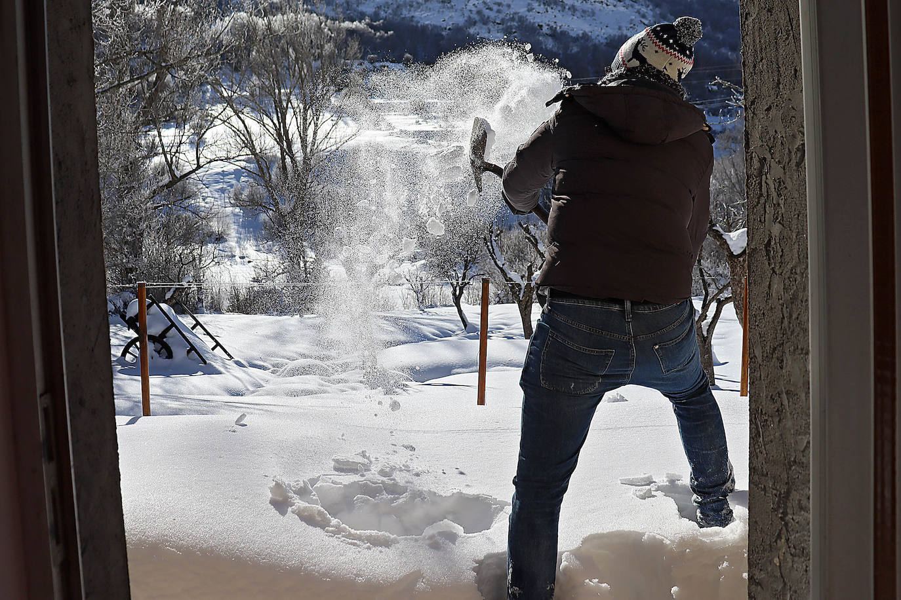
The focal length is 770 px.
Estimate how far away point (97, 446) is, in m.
1.655
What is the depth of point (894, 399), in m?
1.473
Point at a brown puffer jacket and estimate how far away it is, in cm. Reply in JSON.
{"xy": [618, 192], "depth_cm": 229.6}
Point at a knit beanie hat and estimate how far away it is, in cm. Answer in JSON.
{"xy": [660, 50], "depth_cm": 238.5}
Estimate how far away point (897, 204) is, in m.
1.458
